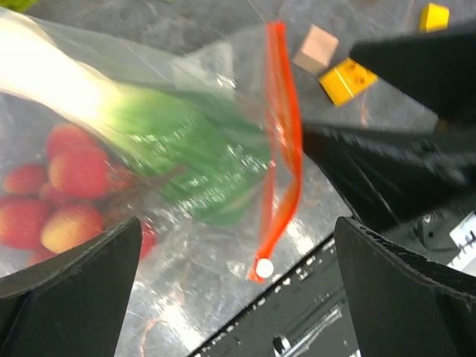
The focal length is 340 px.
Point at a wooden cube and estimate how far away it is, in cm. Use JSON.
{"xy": [313, 57], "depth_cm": 32.1}
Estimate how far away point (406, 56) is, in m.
0.217
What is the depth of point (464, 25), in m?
0.194
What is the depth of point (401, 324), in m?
0.089
